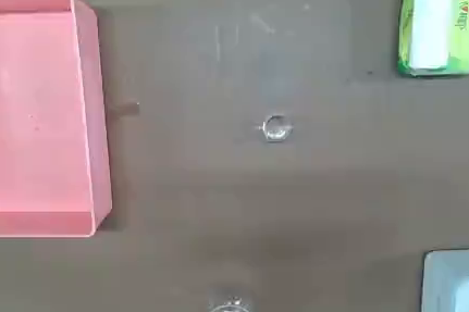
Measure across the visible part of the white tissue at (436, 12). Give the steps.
Real size ≈ 4.6 cm
Edge pixels: (414, 10), (452, 14)
Apparent size = √((452 − 414)² + (14 − 10)²) = 38 px
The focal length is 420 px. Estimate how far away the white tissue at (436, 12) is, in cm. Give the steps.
Depth = focal length × real size ÷ apparent size = 420 × 4.6 ÷ 38 = 50.8 cm
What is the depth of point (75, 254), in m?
0.695
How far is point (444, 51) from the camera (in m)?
0.537
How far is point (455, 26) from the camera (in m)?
0.531
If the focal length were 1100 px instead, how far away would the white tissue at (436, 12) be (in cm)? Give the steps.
Depth = focal length × real size ÷ apparent size = 1100 × 4.6 ÷ 38 = 133.2 cm
